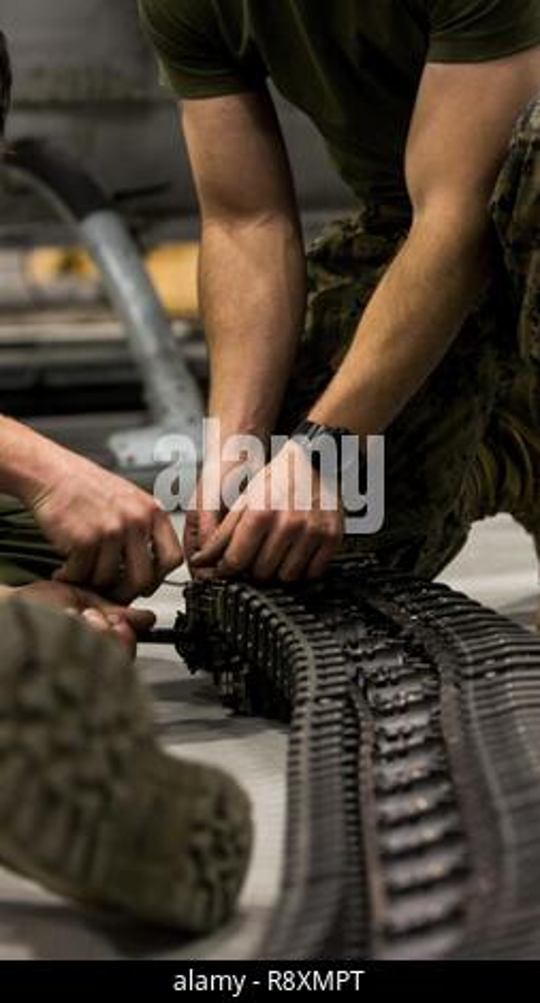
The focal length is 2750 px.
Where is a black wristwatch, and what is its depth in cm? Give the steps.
Pixel: (319, 438)
Opposite edges: (293, 434), (342, 447)
Span in pixels = √((342 − 293)² + (447 − 434)²) = 51 px
Real span ≈ 6.0 cm
Distance = focal length × real span ÷ span in pixels = 2750 × 6.0 ÷ 51 = 323.5 cm
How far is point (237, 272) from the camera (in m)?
3.551
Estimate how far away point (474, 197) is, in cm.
322.3
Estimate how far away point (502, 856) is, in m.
2.449
